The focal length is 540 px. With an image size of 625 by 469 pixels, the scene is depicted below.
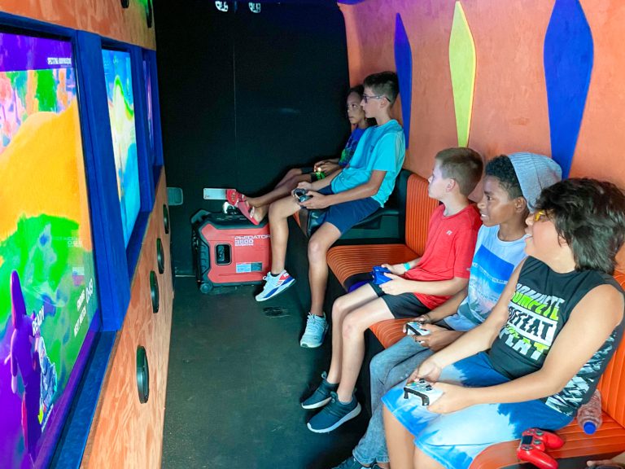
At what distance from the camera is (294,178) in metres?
4.61

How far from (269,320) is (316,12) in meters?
2.62

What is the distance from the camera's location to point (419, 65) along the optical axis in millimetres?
3762

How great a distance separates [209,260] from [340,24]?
2.32 m

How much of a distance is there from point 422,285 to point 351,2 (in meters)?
2.78

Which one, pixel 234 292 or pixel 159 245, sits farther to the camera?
pixel 234 292

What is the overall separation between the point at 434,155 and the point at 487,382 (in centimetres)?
197

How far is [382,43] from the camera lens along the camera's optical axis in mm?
4281

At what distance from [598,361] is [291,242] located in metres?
2.92

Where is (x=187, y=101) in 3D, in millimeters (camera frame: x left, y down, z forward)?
(1049, -1118, 4516)

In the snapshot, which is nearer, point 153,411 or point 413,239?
point 153,411

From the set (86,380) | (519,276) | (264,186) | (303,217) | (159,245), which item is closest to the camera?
(86,380)

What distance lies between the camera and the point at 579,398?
1892 millimetres

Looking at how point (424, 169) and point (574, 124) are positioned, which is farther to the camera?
point (424, 169)

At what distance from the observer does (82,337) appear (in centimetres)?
140

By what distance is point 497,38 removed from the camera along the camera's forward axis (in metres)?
2.79

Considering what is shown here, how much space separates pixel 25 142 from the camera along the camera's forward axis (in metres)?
0.96

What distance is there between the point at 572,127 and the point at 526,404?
3.87ft

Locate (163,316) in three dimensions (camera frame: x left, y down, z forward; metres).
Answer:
(0.90, 0.49, 3.23)

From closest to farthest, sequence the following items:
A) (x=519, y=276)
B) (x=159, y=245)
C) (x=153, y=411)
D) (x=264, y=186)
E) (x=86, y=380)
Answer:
(x=86, y=380) < (x=519, y=276) < (x=153, y=411) < (x=159, y=245) < (x=264, y=186)

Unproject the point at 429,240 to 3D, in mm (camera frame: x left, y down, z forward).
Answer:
(-616, 32, 2838)

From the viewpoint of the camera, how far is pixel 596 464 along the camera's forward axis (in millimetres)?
1685

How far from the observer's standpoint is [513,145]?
275 cm
